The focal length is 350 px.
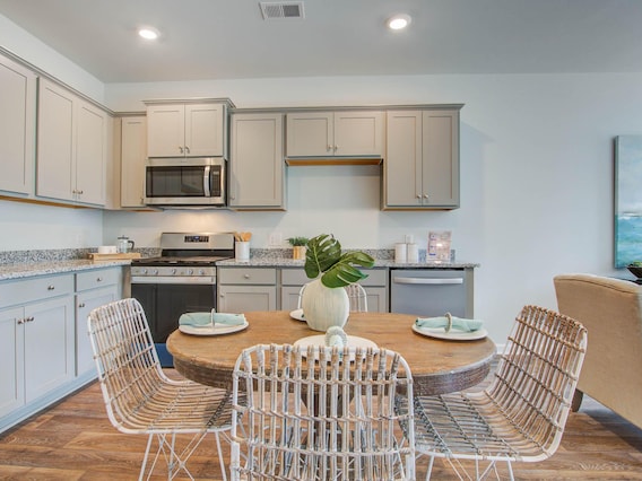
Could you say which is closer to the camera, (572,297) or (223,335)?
(223,335)

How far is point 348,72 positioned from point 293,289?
220cm

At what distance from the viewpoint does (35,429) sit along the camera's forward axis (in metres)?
2.03

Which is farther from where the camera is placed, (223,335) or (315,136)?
(315,136)

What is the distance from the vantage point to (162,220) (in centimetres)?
362

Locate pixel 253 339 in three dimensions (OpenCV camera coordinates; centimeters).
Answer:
(-26, 38, 132)

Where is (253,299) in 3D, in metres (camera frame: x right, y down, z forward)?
(-0.58, 0.51, 3.00)

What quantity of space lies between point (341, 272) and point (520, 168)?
3099mm

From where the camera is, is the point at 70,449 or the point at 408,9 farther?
the point at 408,9

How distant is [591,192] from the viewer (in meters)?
3.56

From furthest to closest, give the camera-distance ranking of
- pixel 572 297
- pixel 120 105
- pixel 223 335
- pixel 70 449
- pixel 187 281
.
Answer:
1. pixel 120 105
2. pixel 187 281
3. pixel 572 297
4. pixel 70 449
5. pixel 223 335

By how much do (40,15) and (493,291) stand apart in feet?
14.8

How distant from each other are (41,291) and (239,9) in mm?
2336

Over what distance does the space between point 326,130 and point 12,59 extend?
2318 millimetres

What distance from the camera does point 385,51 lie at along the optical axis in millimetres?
3080

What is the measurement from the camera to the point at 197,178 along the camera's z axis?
3179 millimetres

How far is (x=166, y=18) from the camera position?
2.56 metres

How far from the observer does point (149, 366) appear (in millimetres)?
1583

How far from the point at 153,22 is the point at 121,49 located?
0.58 m

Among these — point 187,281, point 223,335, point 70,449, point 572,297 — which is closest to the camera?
point 223,335

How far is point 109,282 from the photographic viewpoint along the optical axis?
2.86 m

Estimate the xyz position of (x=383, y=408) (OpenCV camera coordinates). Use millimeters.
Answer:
(142, 384, 807)

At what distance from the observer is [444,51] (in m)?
3.10
